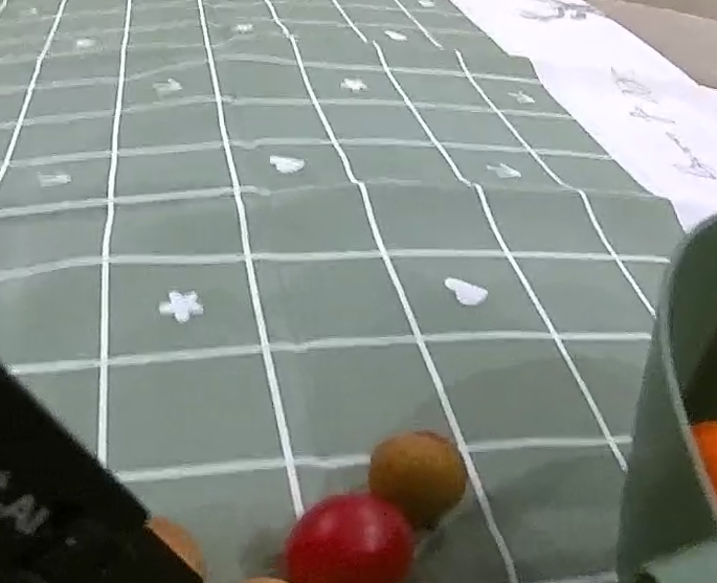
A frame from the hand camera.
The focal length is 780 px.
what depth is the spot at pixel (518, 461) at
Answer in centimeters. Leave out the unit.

21.6

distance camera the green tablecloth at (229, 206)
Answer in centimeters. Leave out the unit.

30.5

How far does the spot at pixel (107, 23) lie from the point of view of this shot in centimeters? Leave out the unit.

49.5

